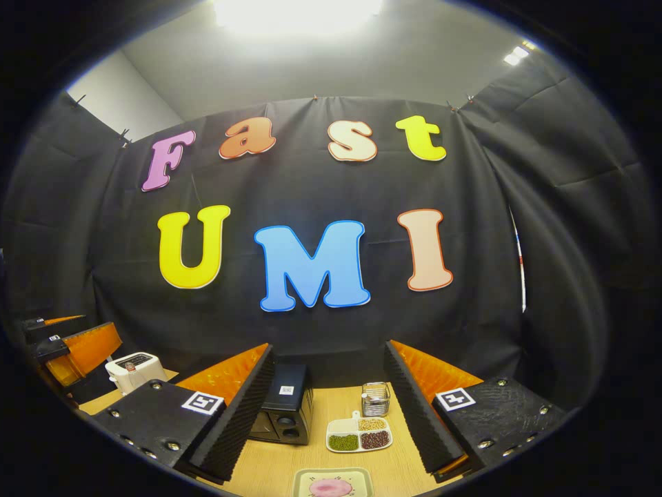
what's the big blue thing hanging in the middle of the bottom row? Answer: it's a cutout of the letter m.
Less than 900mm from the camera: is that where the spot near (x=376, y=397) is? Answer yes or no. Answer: yes
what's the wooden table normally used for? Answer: putting things on
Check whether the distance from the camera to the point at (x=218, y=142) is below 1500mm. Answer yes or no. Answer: yes
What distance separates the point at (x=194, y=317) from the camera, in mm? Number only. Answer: 660
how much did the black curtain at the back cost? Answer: i can't tell what the curtain cost from a photo.
